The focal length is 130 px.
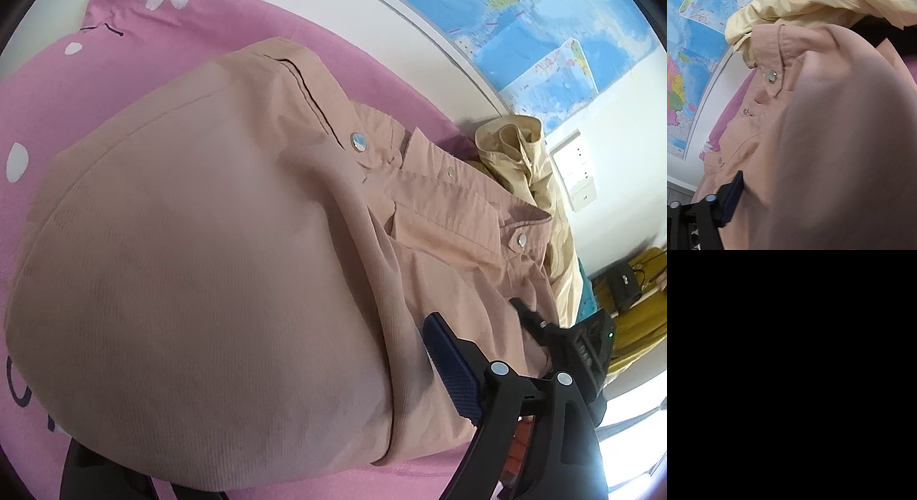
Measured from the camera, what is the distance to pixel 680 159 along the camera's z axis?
1.929 ft

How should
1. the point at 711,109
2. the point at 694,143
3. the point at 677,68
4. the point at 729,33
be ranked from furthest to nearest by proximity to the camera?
the point at 694,143 > the point at 711,109 > the point at 677,68 > the point at 729,33

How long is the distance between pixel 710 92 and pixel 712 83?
35mm

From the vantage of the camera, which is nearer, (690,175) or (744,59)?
(744,59)

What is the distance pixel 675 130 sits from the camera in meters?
0.409

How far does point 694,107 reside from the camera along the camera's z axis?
13.86 inches

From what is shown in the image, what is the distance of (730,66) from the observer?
0.923ft

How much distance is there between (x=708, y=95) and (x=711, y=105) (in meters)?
0.044

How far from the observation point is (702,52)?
0.763 feet

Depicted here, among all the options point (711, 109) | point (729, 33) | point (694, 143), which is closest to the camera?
point (729, 33)

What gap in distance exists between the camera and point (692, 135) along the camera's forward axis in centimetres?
44.7

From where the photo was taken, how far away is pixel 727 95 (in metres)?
0.345

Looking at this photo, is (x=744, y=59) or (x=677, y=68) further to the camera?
(x=677, y=68)

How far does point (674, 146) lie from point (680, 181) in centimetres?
85.5

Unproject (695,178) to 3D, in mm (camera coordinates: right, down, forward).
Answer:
(-831, 452, 840)

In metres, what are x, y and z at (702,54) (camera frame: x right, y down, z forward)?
(-0.213, -0.184, 0.237)

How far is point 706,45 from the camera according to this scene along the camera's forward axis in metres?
0.223

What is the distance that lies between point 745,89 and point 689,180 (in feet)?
3.912

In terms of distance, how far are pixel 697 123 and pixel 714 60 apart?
268 millimetres

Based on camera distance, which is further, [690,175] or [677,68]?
[690,175]

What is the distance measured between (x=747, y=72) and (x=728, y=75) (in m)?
0.051

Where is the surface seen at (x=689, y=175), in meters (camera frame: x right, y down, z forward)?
(-0.843, 0.400, 0.785)

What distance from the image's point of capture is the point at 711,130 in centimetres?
44.3
